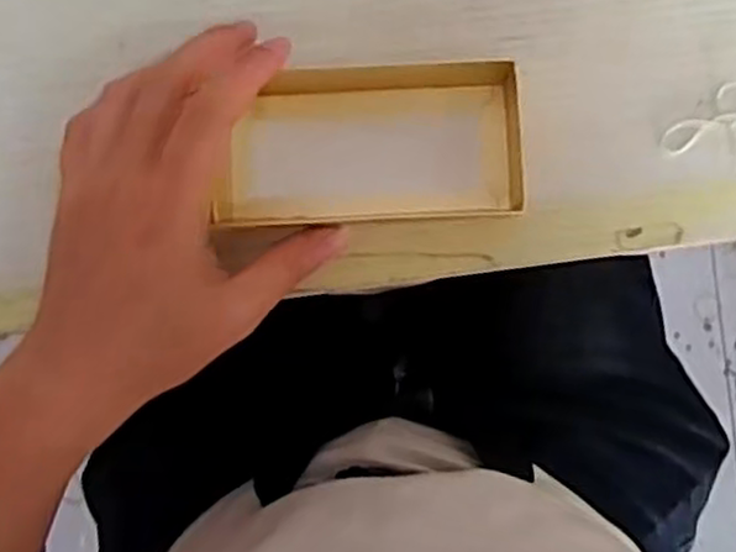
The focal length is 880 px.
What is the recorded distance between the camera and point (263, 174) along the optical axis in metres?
0.356

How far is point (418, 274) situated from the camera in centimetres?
36.1

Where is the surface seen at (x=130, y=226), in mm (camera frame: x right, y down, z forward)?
(-80, -17, 308)

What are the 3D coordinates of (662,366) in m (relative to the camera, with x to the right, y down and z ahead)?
(0.199, 0.061, 0.583)

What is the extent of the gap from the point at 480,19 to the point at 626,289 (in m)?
0.284

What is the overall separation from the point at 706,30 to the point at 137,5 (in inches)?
9.09

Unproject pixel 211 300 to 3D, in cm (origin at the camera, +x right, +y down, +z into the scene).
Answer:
(-5.5, 0.9, 31.9)

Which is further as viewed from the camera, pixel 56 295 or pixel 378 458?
pixel 378 458

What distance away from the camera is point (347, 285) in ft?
1.177

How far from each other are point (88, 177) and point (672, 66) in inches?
9.15

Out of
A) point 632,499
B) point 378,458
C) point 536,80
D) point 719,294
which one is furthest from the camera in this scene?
point 719,294

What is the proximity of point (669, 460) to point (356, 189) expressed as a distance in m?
0.312

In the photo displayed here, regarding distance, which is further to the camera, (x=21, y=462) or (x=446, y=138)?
(x=446, y=138)

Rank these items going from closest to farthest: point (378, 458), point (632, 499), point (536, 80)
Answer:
point (536, 80)
point (378, 458)
point (632, 499)

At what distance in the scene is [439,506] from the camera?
16.49 inches

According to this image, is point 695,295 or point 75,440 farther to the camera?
point 695,295

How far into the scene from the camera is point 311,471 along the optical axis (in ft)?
1.585

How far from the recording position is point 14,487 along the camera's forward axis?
1.051 feet

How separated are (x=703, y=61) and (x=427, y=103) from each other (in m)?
0.116

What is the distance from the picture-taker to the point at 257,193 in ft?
1.169

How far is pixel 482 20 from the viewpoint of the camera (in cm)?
35.2

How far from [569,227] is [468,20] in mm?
93

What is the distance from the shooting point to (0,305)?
0.364 m
